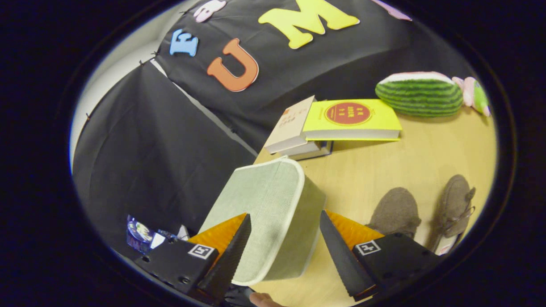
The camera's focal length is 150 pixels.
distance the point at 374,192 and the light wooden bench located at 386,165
79 millimetres
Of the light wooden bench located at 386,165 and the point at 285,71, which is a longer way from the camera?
the point at 285,71
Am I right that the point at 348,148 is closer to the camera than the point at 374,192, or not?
nope
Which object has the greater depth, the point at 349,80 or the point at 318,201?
the point at 349,80
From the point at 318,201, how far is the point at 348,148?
212 millimetres
